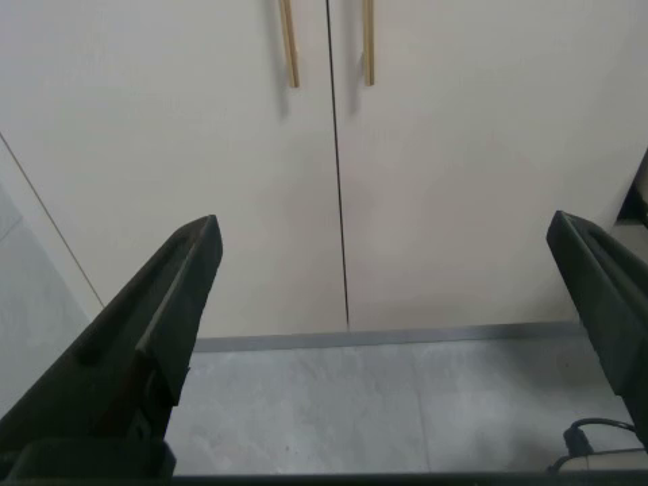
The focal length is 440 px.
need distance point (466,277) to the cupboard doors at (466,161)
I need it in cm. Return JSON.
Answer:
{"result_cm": 21.1}
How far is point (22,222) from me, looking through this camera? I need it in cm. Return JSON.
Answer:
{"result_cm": 62.0}
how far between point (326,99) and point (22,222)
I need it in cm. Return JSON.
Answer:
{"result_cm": 44.9}
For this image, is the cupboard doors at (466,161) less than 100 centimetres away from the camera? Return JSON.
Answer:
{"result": true}
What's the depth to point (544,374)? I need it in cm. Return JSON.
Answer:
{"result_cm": 78.2}
